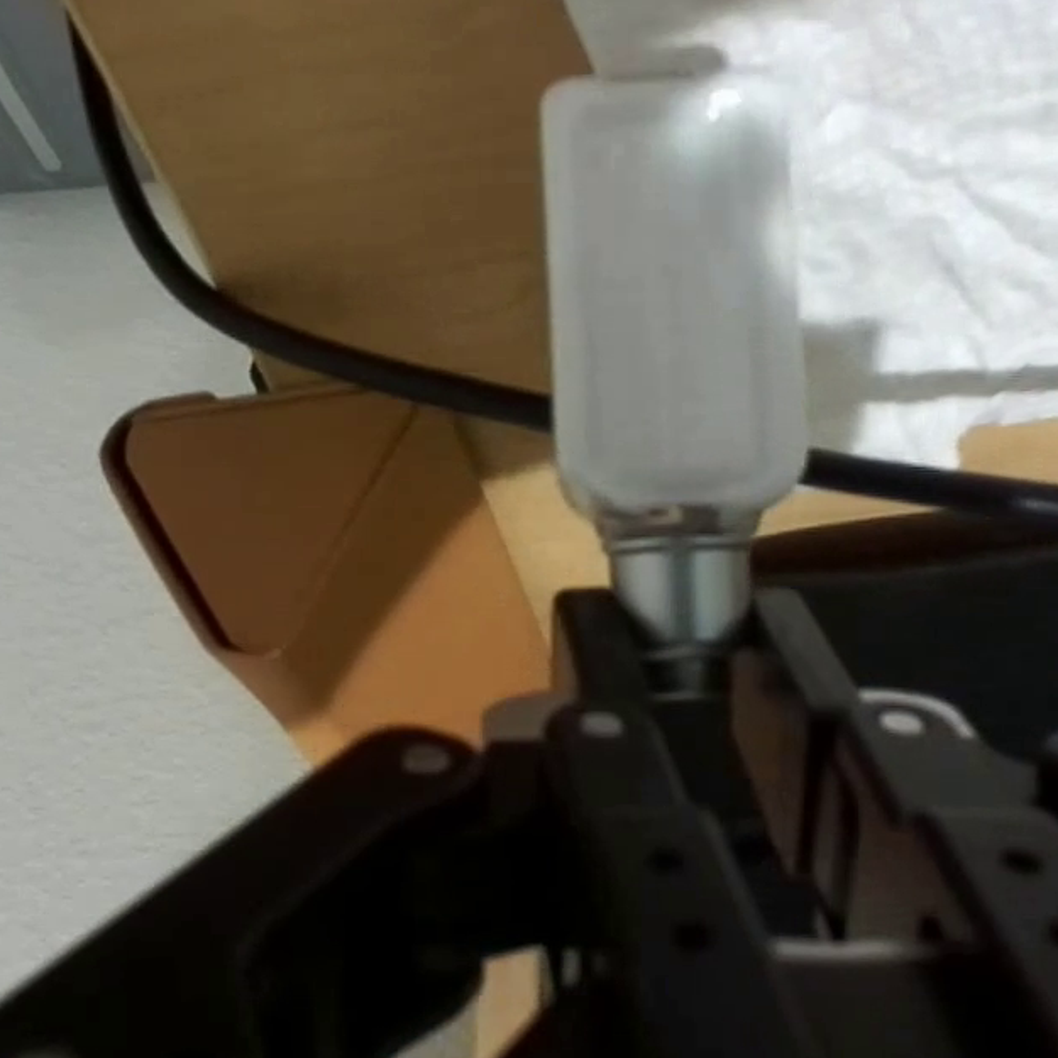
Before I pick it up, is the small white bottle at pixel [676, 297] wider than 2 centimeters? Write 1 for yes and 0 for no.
1

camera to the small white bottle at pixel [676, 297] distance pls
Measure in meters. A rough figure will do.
0.15 meters

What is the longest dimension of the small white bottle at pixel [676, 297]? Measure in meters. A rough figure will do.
0.07 meters

